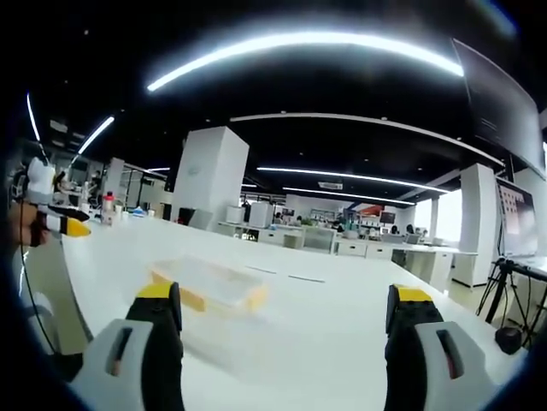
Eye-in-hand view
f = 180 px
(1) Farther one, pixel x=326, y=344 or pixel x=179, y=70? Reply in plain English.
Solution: That would be pixel x=179, y=70.
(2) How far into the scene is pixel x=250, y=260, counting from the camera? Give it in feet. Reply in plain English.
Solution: 2.4 ft.
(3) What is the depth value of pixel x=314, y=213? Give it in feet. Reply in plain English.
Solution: It's 18.5 ft away.
